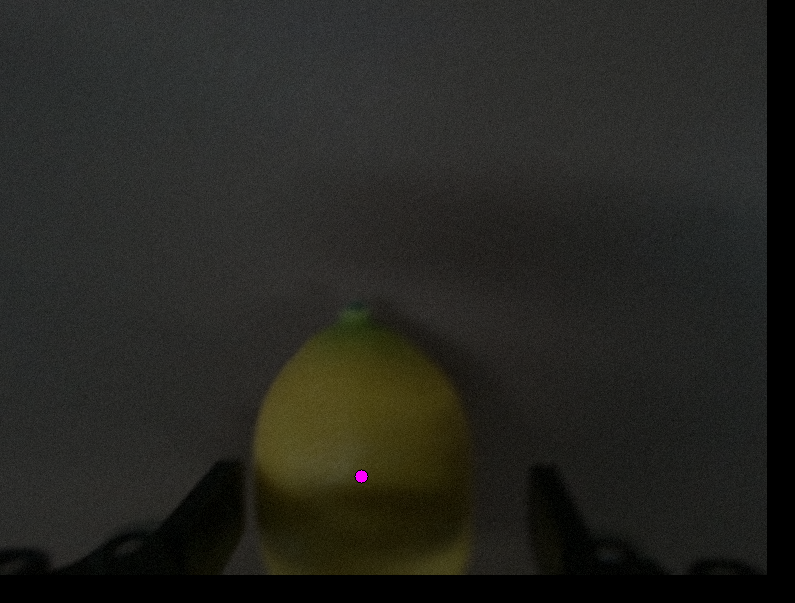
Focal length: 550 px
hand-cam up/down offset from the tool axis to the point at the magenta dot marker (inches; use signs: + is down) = -0.8
